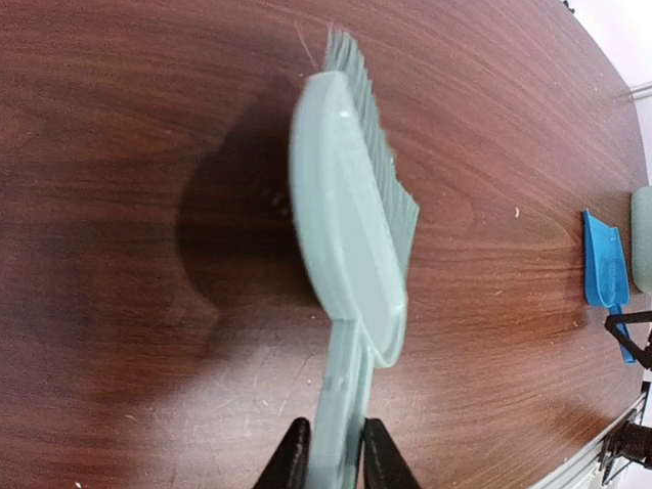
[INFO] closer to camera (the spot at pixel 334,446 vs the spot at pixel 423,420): The spot at pixel 334,446
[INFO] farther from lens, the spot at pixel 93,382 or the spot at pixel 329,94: The spot at pixel 93,382
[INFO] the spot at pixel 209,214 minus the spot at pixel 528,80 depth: -132 millimetres
